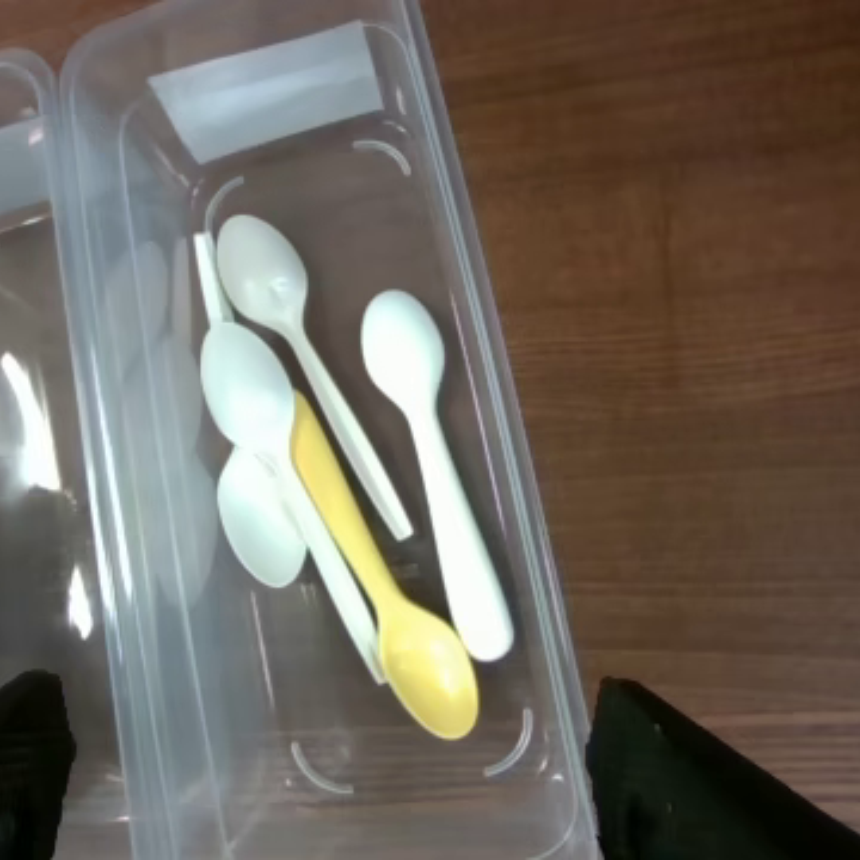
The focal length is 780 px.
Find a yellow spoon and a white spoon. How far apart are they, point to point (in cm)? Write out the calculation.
Yellow spoon: pixel (421, 653), depth ≈ 30.1 cm
White spoon: pixel (400, 338), depth ≈ 32.1 cm
Difference in the image plane ≈ 12.5 cm
Depth difference = 32.1 − 30.1 = 2.0 cm
Distance = √(difference in the image plane² + depth difference²) = √(12.5² + 2.0²) = 12.7 cm
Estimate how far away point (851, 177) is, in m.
0.31
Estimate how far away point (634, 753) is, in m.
0.08
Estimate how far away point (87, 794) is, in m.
0.34
